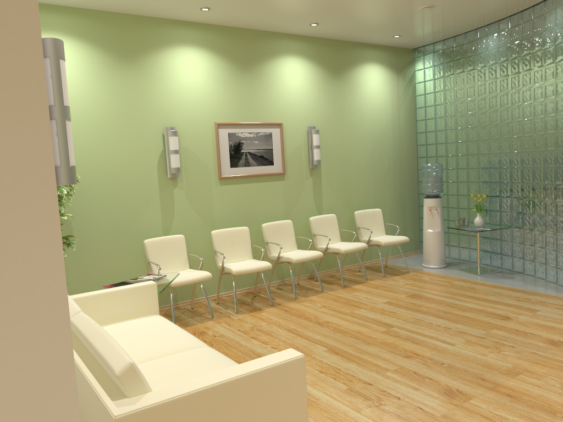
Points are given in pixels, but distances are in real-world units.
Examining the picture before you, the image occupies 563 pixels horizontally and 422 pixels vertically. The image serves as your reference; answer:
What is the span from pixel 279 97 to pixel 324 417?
14.5 ft

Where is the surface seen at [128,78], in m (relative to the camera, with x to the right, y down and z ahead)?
(-1.68, -1.46, 5.36)

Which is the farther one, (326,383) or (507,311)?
(507,311)

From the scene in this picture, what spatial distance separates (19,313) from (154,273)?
3.69 metres

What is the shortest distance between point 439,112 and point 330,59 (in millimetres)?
1970

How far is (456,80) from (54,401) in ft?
23.6

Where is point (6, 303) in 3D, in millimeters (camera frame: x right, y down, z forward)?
(-668, 225, 1184)

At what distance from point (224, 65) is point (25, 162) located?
5.09m

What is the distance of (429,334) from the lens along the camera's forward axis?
4.45m

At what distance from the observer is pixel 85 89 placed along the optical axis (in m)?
5.12

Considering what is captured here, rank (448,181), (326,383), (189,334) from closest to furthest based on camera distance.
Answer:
(189,334), (326,383), (448,181)

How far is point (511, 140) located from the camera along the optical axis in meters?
6.44

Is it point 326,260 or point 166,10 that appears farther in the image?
point 326,260

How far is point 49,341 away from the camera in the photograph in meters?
1.24

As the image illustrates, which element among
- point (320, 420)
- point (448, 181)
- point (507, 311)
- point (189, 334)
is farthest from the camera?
point (448, 181)

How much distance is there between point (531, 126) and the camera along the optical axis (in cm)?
608

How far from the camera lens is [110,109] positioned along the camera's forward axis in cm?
527

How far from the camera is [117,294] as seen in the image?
3705mm

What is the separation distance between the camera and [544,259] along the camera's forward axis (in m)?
6.04

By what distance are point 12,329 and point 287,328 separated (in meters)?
3.81

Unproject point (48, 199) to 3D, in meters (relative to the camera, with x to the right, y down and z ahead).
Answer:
(-0.59, -0.03, 1.22)

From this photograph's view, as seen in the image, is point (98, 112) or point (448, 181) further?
point (448, 181)

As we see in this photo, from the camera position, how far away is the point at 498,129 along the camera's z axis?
662cm
